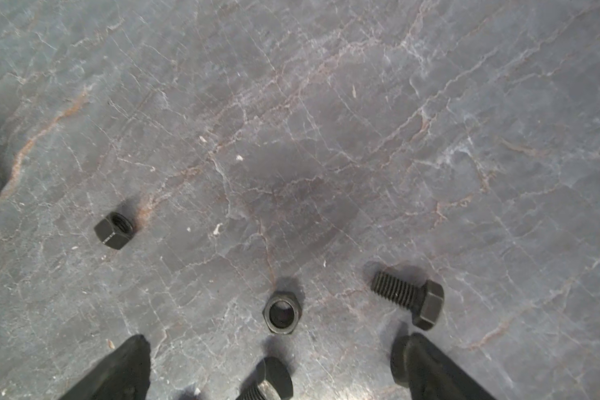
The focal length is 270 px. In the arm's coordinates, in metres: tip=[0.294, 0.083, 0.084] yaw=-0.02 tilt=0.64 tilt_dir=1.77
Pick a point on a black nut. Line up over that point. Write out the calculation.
Black nut: at (115, 228)
Going straight down, the gripper lands at: (292, 310)
Offset right in the image: about -0.110 m
Offset up in the image: about 0.046 m
Image right, in the arm's axes = (cos(yaw), sin(yaw)) = (cos(-0.02), sin(-0.02)) = (1.000, -0.020)
Image up, in the arm's axes = (-sin(yaw), cos(yaw)) = (0.020, 1.000)
Move = offset right * image right + offset up * image up = -0.110 * (1.000, -0.020) + 0.046 * (0.020, 1.000) = (-0.109, 0.048) m
Target = tip + move = (0.294, 0.083) + (-0.109, 0.048) = (0.185, 0.131) m
Length of the move = sqrt((-0.109)^2 + 0.048^2) = 0.119 m
Lined up already (within 0.02 m)? 0.119 >= 0.02, so no
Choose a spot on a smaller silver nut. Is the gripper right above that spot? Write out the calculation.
Smaller silver nut: at (282, 307)
Going straight down, the gripper lands at: (292, 310)
Offset right in the image: about -0.007 m
Offset up in the image: about 0.000 m
Image right, in the arm's axes = (cos(yaw), sin(yaw)) = (cos(-0.02), sin(-0.02)) = (1.000, -0.020)
Image up, in the arm's axes = (-sin(yaw), cos(yaw)) = (0.020, 1.000)
Move = offset right * image right + offset up * image up = -0.007 * (1.000, -0.020) + 0.000 * (0.020, 1.000) = (-0.007, 0.000) m
Target = tip + move = (0.294, 0.083) + (-0.007, 0.000) = (0.287, 0.083) m
Length of the move = sqrt((-0.007)^2 + 0.000^2) = 0.007 m
Lined up (within 0.02 m)? 0.007 < 0.02, so yes
